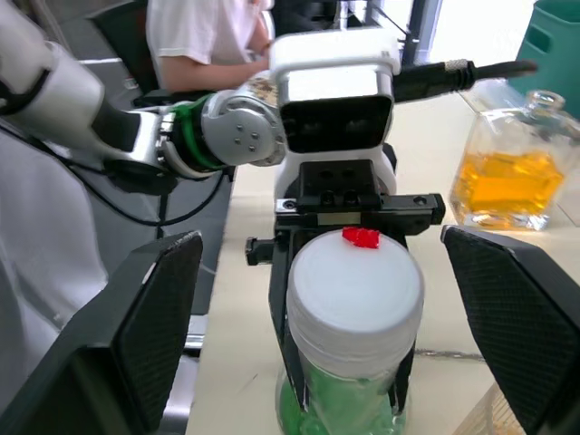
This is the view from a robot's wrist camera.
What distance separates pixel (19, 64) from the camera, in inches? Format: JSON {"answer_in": 8.4}
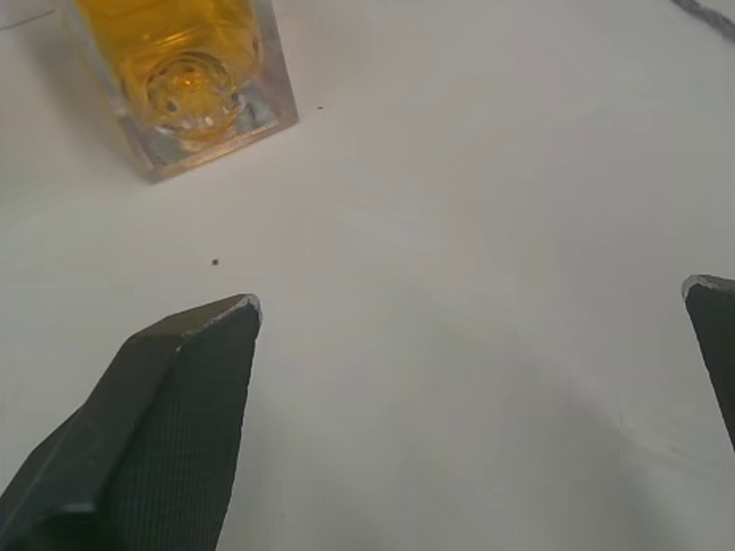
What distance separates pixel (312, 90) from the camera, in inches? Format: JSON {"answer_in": 8.3}
